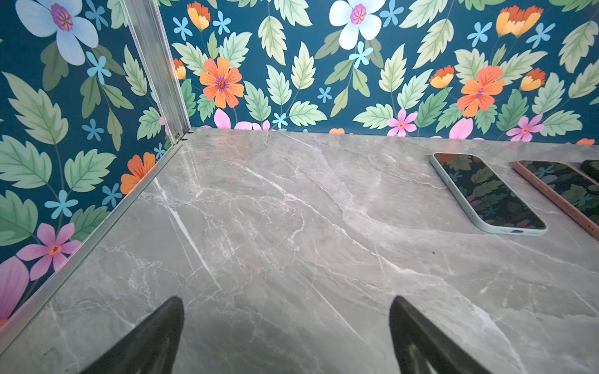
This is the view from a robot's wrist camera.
Sideways move to line up with the phone seen at (498, 212), please.
26.9 cm right
If the end effector travels 40 cm straight along where it's pointed, does it stop short of the phone seen at (498, 212)?
no
